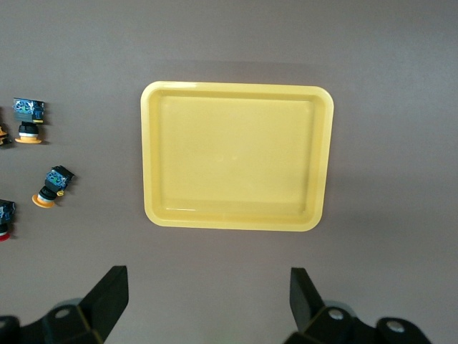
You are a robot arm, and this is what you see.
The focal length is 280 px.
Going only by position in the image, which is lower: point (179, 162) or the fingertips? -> The fingertips
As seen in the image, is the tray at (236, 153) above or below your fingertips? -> Above
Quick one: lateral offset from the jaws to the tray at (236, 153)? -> Right: 25 mm
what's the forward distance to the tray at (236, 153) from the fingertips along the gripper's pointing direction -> 366 mm
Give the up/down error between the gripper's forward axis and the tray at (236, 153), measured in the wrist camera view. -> Up: 54 mm
